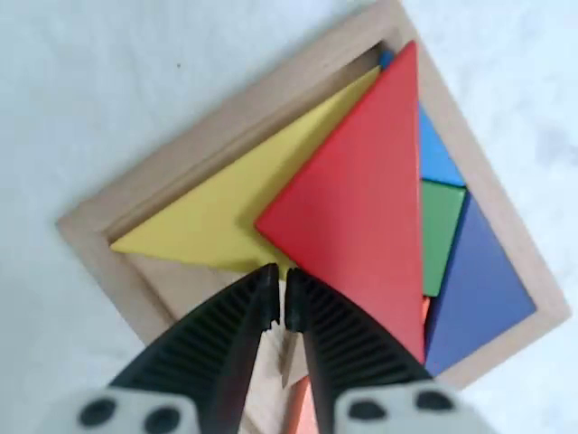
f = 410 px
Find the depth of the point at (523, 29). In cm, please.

12.7 cm.

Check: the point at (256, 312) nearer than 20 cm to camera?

Yes.

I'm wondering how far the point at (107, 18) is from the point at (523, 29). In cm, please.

12.3 cm.

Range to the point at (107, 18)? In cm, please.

11.3 cm.

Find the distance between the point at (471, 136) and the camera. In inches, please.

4.9 in.

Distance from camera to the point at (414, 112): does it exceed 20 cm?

No.

